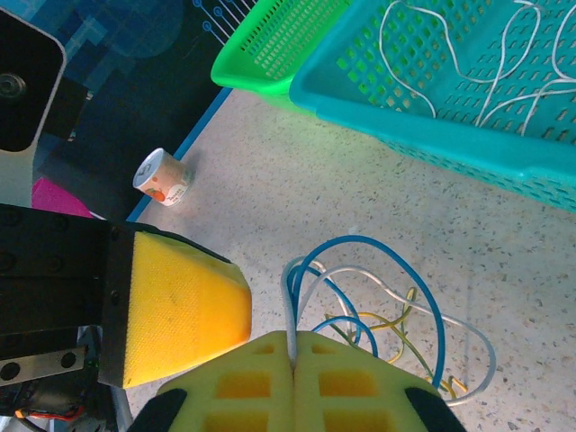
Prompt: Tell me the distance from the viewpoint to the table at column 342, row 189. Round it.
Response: Around 34 cm.

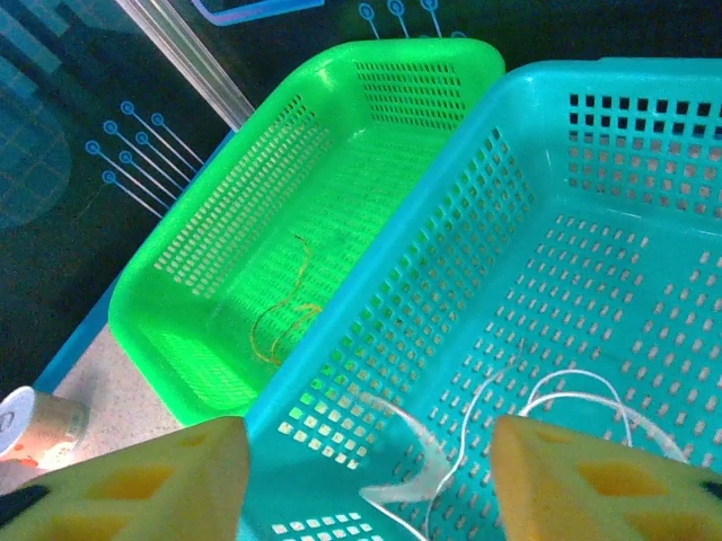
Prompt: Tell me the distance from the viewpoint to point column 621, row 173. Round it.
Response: Around 31 cm.

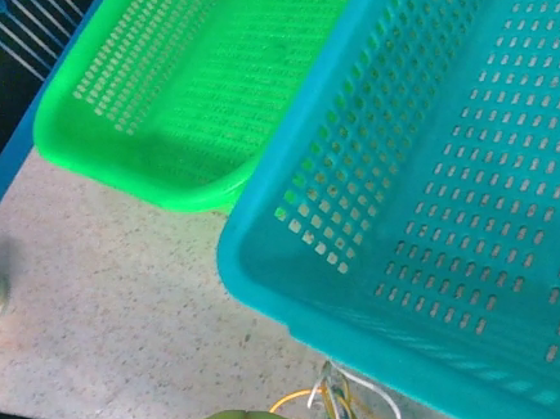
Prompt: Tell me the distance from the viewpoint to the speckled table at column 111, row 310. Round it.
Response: Around 42 cm.

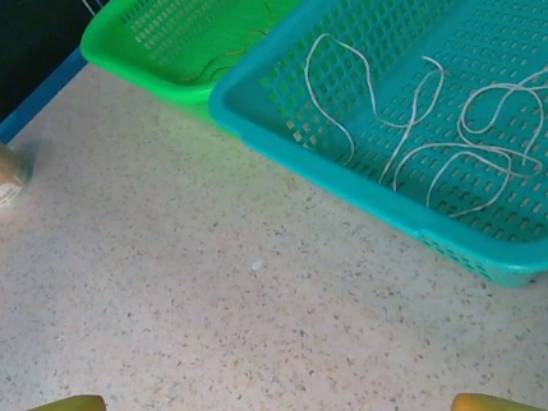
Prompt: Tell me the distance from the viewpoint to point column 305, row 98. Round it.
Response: Around 40 cm.

